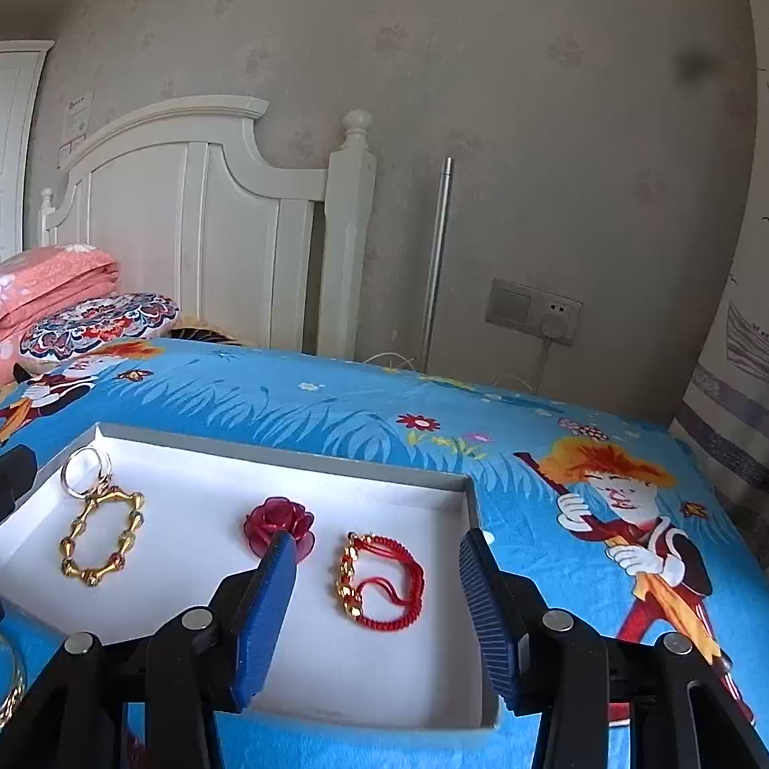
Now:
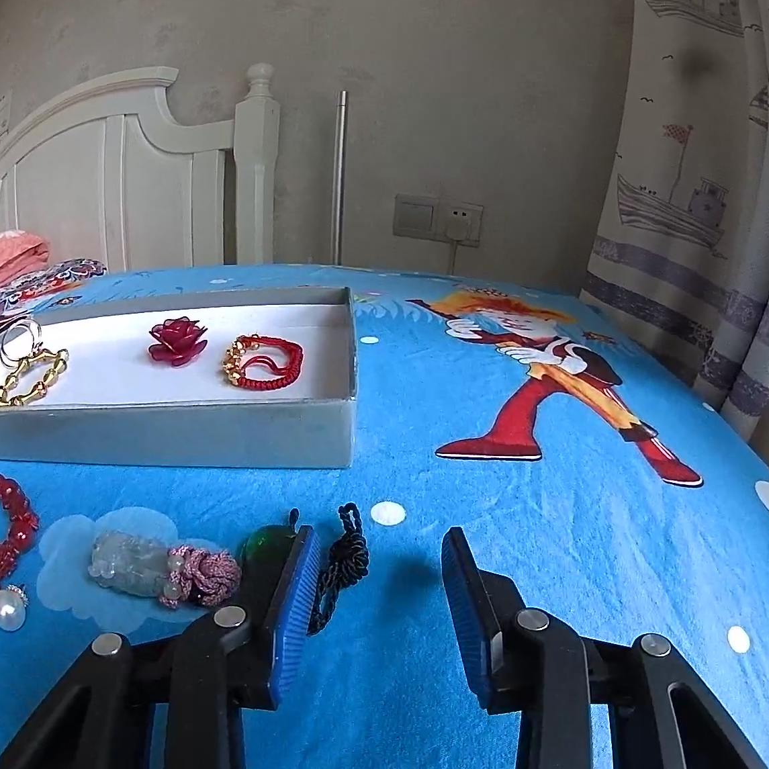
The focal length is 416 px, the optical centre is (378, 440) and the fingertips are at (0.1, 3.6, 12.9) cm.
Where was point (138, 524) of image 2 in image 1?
out of view
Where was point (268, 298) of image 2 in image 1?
[381, 474]
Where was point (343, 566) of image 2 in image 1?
out of view
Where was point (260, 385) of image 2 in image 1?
[378, 625]
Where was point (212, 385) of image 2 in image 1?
[323, 607]
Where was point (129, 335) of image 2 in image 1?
[217, 486]
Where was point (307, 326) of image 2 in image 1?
[420, 509]
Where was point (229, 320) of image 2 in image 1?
[334, 488]
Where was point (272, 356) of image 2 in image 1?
[390, 578]
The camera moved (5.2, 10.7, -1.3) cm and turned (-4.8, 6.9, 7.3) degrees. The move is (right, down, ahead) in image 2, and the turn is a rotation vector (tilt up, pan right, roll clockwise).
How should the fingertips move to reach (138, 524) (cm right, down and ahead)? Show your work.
In image 1: out of view, so can't triangulate
Depth ≈ 13.5 cm
Right of the camera ≈ -9.0 cm
Down from the camera ≈ 3.2 cm
From the fingertips = (right, down, depth) − fingertips = (-9.0, 3.2, 13.5) − (0.1, 3.6, 12.9) = (-9.1, -0.4, 0.6) cm
Is that point where the fingertips would close? no
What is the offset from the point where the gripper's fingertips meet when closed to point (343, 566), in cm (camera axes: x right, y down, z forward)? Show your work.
In image 1: out of view, so can't triangulate
Depth ≈ 12.2 cm
Right of the camera = (x − centre x) × depth ÷ focal length = (343 − 378) × 12.2 ÷ 416 = -1.0 cm
Down from the camera = (y − centre y) × depth ÷ focal length = (566 − 440) × 12.2 ÷ 416 = 3.7 cm
From the fingertips = (right, down, depth) − fingertips = (-1.0, 3.7, 12.2) − (0.1, 3.6, 12.9) = (-1.1, 0.1, -0.7) cm
Is that point where the fingertips would close? yes
